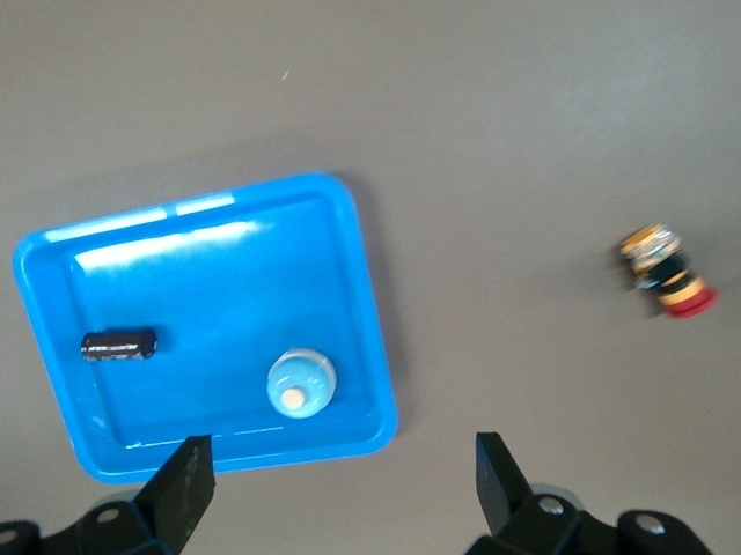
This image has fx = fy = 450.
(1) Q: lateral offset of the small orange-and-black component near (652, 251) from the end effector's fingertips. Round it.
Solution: 24 cm right
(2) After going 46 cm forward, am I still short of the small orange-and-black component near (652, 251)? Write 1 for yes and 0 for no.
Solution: 0
